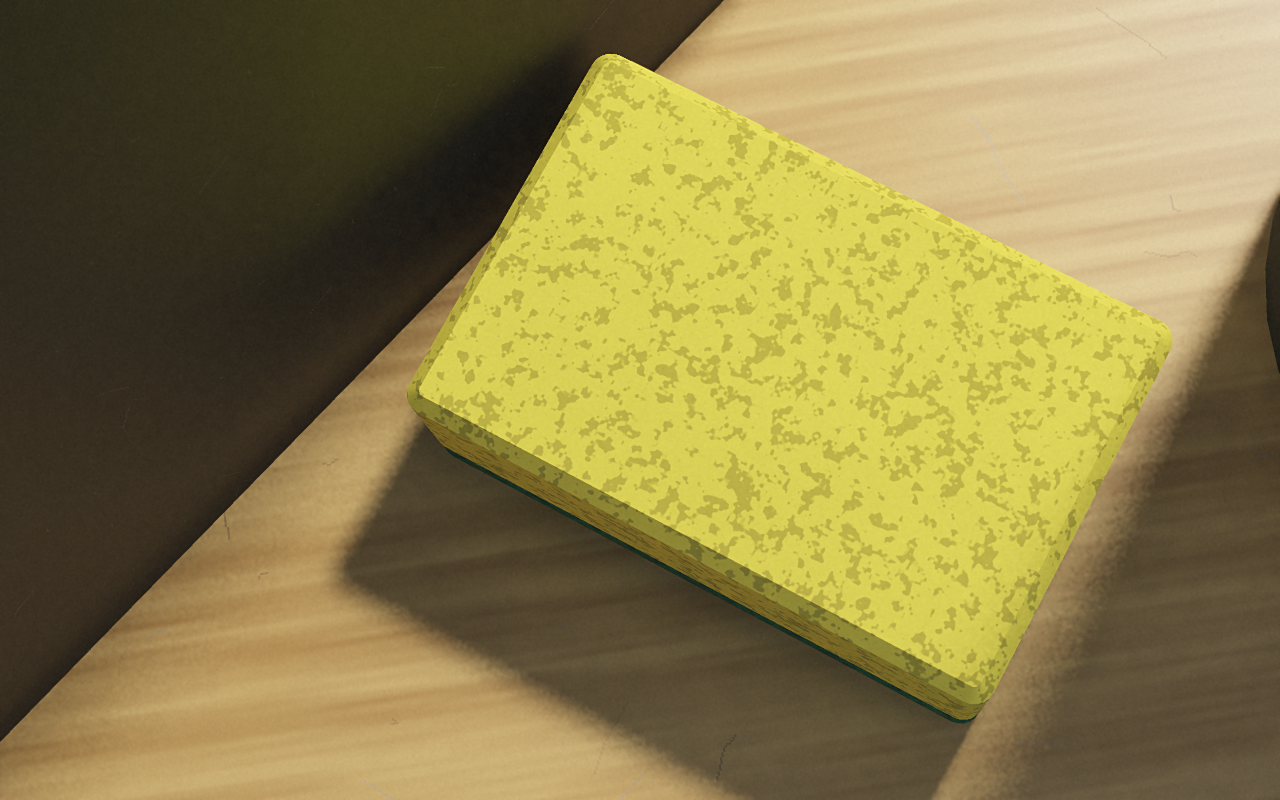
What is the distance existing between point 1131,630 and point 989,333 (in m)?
0.05

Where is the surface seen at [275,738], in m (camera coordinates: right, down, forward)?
(-0.053, 0.049, 0.338)

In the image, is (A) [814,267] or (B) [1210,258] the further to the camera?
(B) [1210,258]

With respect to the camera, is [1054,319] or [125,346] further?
[1054,319]

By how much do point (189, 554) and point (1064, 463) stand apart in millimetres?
130

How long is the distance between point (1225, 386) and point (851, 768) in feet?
0.26

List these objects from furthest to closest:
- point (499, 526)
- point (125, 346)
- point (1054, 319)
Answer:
point (499, 526) → point (1054, 319) → point (125, 346)

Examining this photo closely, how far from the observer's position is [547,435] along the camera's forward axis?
0.31m

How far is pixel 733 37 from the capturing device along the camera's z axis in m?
0.36

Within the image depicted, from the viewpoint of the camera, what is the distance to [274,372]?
0.32 meters

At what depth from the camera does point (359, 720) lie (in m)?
0.34

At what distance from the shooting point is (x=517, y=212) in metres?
0.32

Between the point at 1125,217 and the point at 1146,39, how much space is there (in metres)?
0.03

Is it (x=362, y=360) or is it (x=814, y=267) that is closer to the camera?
(x=814, y=267)

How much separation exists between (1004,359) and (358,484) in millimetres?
99

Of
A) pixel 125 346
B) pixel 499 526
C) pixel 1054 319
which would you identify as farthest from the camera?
pixel 499 526

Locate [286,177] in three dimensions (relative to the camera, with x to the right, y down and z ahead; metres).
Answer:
(-0.042, -0.026, 0.277)

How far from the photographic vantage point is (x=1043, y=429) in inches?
11.99

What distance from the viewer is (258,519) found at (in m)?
0.35

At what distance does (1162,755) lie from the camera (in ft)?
1.08

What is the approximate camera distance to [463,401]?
0.31 m

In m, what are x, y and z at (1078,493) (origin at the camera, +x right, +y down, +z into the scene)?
(0.057, 0.012, 0.302)

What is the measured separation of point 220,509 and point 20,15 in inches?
5.77
